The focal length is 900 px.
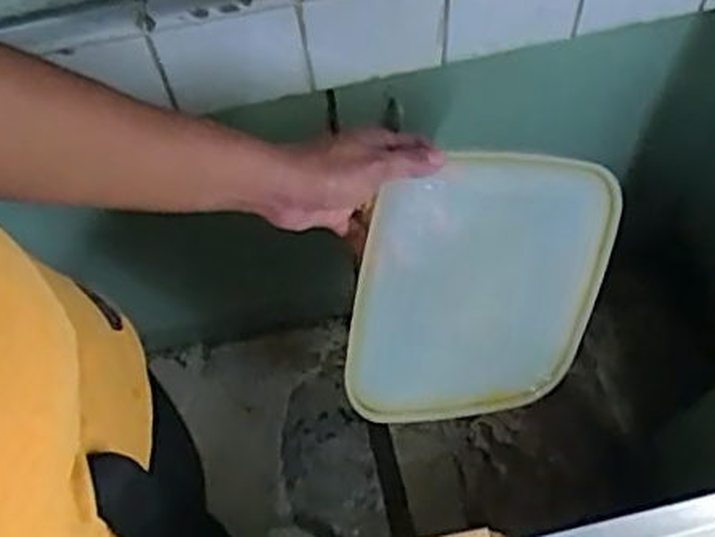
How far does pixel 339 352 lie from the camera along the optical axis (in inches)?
55.06

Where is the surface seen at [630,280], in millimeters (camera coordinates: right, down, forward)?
(400, 18, 1311)

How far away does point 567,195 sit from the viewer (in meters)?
0.669

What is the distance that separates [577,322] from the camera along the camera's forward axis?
735 mm

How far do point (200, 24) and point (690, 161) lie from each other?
74.7cm

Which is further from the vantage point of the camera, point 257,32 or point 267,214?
point 257,32

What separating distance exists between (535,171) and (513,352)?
15.0 cm

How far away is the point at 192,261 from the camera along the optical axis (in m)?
1.311

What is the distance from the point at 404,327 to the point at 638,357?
2.533ft

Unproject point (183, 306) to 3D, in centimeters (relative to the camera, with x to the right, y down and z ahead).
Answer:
(-26.5, 5.8, 136.9)

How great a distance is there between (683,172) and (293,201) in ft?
2.576

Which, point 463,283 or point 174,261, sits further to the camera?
point 174,261

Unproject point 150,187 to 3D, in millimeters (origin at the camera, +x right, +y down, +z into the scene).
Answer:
(-122, -48, 527)

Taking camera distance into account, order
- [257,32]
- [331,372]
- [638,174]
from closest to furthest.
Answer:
[257,32] → [638,174] → [331,372]

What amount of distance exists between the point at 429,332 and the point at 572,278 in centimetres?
12.6

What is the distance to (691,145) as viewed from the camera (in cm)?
115.0

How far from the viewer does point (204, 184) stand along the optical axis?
1.758ft

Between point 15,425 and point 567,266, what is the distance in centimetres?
49.3

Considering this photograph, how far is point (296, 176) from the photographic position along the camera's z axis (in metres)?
0.552

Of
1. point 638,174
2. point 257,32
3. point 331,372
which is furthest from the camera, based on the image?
point 331,372

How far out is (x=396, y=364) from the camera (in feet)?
2.211

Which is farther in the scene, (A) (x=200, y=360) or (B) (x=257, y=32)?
(A) (x=200, y=360)

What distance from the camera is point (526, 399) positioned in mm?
756
